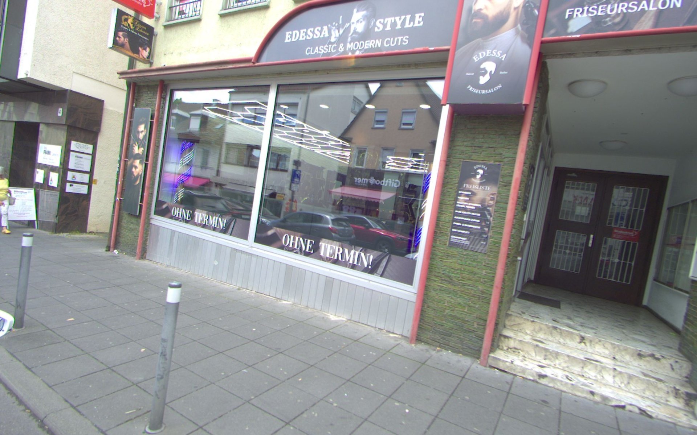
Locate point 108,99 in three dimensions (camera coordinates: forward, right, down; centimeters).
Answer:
(1013, -683, -349)

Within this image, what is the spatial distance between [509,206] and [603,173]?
4597mm

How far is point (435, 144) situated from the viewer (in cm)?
409

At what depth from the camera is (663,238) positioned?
5.86 metres

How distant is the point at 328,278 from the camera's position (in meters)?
4.96

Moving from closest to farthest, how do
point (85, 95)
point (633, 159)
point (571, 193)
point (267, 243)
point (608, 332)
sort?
point (608, 332)
point (267, 243)
point (633, 159)
point (571, 193)
point (85, 95)

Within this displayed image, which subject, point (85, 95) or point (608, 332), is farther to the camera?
point (85, 95)

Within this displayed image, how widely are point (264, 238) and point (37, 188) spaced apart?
36.0ft

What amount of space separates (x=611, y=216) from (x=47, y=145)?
13994mm

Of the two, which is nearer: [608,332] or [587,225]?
[608,332]

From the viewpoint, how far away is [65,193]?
9.58m

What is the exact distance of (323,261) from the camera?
16.4 feet

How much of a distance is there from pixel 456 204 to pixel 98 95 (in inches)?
416

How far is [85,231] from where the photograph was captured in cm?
1011

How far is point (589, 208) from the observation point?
7077 mm

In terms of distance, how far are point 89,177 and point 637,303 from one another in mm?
13274

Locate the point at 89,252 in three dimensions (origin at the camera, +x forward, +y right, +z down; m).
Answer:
(7.50, -5.46, 0.51)

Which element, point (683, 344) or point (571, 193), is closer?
point (683, 344)

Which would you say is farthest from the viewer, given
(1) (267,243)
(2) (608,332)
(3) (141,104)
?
(3) (141,104)

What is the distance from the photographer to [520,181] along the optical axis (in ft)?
11.9

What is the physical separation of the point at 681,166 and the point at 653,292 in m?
2.16

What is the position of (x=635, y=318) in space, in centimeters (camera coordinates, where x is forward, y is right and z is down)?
(533, 424, 131)

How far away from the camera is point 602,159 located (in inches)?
275
